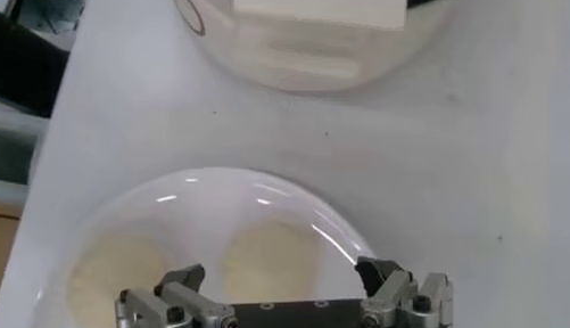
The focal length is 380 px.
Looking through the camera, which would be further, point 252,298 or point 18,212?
point 18,212

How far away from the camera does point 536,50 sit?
41.4 centimetres

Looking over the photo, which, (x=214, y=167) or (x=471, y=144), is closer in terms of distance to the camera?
(x=214, y=167)

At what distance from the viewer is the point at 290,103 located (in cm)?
37.6

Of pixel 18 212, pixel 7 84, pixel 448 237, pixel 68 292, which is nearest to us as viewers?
pixel 68 292

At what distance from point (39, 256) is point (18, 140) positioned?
0.653 meters

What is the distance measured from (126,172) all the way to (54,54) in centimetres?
66.9

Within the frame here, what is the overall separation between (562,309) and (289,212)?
0.268 m

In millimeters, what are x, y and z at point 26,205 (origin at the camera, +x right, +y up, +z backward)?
(-239, -38, -328)

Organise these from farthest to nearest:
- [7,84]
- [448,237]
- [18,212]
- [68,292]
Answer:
1. [18,212]
2. [7,84]
3. [448,237]
4. [68,292]

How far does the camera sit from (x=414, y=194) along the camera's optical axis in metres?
0.366

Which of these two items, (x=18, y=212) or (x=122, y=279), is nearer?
(x=122, y=279)

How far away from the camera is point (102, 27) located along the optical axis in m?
0.374

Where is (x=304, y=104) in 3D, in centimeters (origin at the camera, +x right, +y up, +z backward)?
(1.8, 5.9, -37.7)

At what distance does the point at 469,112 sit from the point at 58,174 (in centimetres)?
40.6

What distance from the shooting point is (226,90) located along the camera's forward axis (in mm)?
373

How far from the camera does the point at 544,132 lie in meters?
0.393

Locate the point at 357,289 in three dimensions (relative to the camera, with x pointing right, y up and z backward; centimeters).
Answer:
(6.4, -11.1, -32.9)

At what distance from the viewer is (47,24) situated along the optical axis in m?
0.958

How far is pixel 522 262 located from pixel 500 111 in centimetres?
15.0

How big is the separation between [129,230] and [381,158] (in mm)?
244

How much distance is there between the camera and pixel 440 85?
395mm

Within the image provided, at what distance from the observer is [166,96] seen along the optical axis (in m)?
0.365
